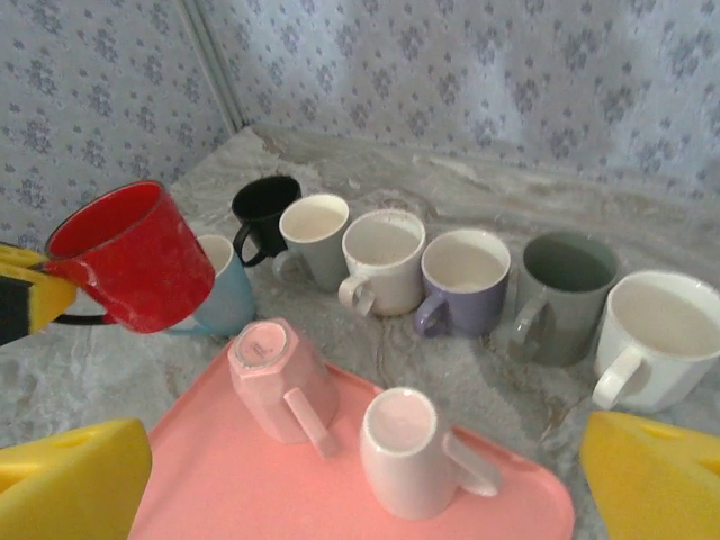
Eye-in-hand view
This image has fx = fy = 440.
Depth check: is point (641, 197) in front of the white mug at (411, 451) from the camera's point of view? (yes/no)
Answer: no
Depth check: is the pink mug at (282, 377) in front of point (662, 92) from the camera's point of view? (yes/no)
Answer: yes
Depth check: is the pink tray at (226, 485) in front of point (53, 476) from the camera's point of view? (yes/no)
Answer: no
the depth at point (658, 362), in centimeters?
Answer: 31.3
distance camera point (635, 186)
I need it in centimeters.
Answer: 59.2
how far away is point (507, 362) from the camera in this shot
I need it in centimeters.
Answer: 44.6
